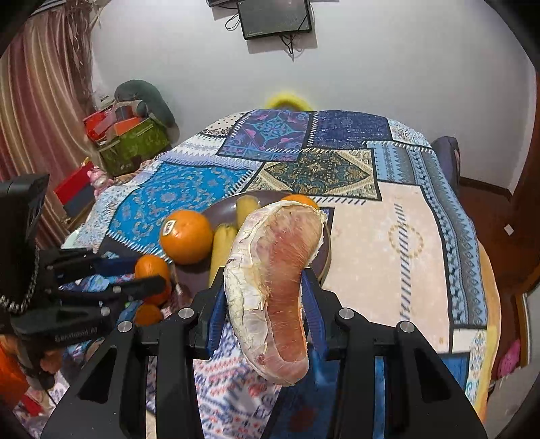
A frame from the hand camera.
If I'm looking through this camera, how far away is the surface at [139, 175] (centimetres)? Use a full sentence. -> Looking through the camera, the surface at [139, 175] is about 47 centimetres away.
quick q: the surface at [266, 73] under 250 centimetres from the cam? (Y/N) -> Y.
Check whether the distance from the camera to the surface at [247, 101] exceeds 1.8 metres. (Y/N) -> N.
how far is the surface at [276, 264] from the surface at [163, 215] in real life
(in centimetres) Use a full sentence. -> The surface at [163, 215] and the surface at [276, 264] sit about 30 centimetres from each other.
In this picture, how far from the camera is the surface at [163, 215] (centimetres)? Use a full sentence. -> The surface at [163, 215] sits 34 centimetres from the camera.
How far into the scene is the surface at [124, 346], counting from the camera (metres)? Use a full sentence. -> The surface at [124, 346] has a depth from the camera of 0.05 metres.
